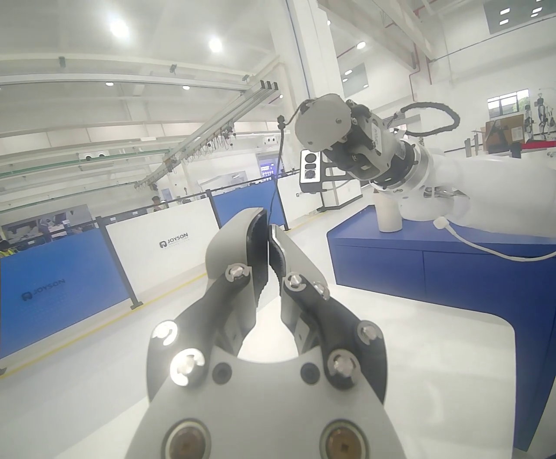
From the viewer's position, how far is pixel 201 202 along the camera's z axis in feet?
10.432

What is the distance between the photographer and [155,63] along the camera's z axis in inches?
144.83

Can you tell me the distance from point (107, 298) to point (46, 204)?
3.360 meters

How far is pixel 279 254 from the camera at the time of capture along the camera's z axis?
106 millimetres

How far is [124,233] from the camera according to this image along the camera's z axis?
2.526 m

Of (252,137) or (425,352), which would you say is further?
(252,137)

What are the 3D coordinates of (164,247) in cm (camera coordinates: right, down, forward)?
(-146.4, 25.4, 284.9)

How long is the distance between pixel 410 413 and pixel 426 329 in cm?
20.7

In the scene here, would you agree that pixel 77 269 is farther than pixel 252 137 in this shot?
No

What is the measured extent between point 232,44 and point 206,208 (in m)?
3.699

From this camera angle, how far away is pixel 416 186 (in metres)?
0.272

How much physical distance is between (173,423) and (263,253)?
0.081 metres

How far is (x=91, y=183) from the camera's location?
458.2cm

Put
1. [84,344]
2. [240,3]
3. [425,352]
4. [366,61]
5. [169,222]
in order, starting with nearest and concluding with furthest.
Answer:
[425,352], [84,344], [169,222], [240,3], [366,61]

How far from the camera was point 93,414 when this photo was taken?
3.933 feet

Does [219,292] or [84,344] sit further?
[84,344]

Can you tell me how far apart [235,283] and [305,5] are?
231.76 inches

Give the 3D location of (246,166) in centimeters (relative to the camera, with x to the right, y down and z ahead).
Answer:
(-62.8, -169.6, 560.8)

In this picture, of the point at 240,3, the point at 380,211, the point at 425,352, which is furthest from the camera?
the point at 240,3

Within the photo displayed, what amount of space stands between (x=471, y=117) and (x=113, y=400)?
835.7 cm

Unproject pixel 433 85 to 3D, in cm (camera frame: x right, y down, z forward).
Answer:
(463.8, -407.3, 553.0)

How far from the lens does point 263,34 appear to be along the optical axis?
432.2cm

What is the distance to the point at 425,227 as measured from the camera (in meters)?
0.656
